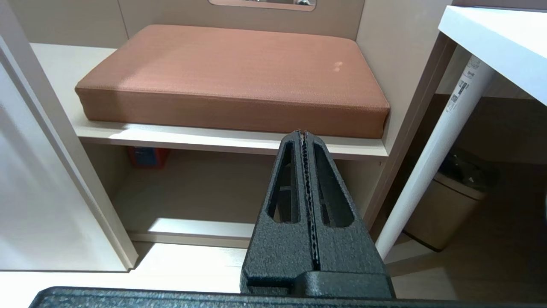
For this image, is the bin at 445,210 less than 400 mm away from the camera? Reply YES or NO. NO
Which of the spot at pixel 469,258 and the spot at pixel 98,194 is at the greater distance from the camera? The spot at pixel 469,258
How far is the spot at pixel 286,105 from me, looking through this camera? 589 mm
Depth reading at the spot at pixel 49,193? 576 mm
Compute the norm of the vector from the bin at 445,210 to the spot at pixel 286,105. 594 mm
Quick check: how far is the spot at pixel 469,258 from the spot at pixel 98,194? 1108 mm
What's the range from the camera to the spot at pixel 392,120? 592 mm
